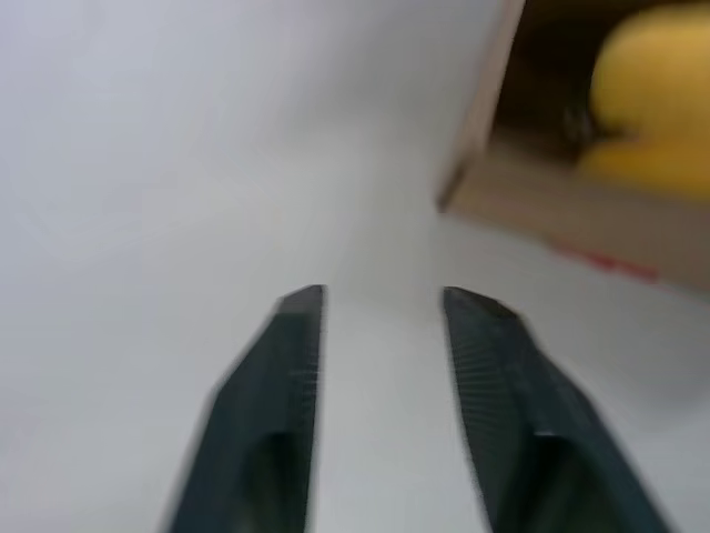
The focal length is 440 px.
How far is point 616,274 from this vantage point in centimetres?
17.0

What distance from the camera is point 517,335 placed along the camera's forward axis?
0.073m

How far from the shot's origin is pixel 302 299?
9.1 centimetres

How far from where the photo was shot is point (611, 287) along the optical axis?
0.169 metres

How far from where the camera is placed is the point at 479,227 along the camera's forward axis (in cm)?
17.6

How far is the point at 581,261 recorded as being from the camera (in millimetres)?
172

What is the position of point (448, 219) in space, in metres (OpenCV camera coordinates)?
(0.038, -0.020, 0.178)

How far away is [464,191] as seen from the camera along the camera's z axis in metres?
0.154

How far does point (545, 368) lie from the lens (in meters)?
0.068

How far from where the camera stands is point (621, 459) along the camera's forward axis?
0.207 feet
